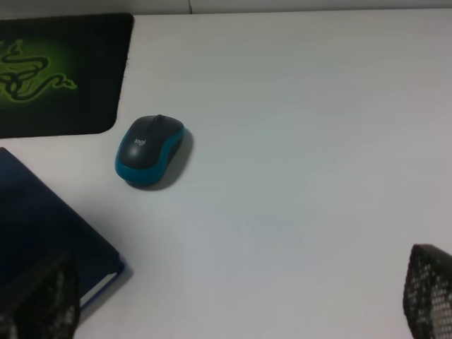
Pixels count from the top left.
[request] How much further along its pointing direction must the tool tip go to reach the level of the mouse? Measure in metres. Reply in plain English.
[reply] Roughly 0.308 m ahead of the tips.
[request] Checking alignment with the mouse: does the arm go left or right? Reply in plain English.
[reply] Left for the mouse.
